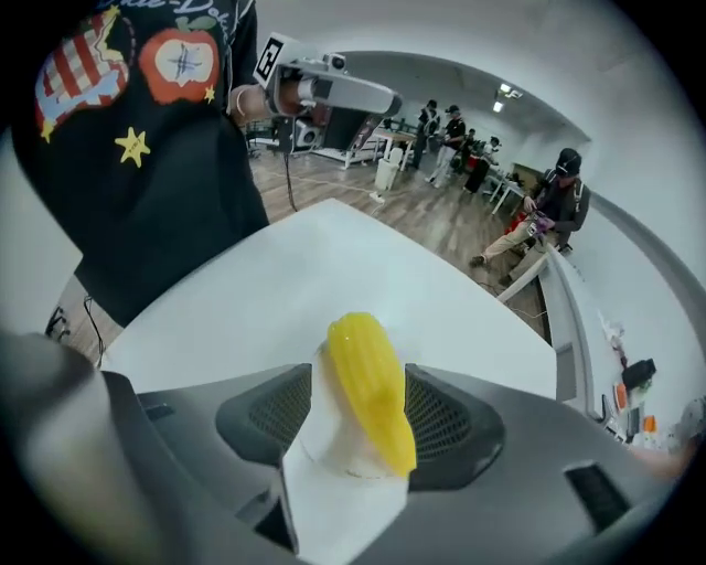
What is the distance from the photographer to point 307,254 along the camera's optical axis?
26.3cm

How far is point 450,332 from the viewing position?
20.9 centimetres

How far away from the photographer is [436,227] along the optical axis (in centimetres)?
191.8

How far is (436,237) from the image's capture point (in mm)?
1781

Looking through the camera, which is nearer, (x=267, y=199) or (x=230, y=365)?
(x=230, y=365)

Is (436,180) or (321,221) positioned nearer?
(321,221)

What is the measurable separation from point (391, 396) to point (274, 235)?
0.978 feet

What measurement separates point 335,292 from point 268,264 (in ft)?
0.386

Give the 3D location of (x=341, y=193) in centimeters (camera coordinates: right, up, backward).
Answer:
(-15.8, 115.9, -204.4)

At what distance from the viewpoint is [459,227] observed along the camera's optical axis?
2.059 metres

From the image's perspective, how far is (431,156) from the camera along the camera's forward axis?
10.554ft

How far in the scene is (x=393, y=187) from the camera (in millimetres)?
2454

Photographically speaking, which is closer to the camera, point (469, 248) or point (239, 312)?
point (239, 312)

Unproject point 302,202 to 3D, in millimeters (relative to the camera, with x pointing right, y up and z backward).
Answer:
(-590, 923, -1794)

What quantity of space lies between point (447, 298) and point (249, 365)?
0.285 m

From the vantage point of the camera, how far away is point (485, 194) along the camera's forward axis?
11.884 feet

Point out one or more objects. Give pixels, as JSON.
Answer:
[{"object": "plate", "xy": [322, 439]}, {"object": "corn cob", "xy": [374, 387]}]

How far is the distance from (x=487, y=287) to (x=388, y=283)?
1778mm
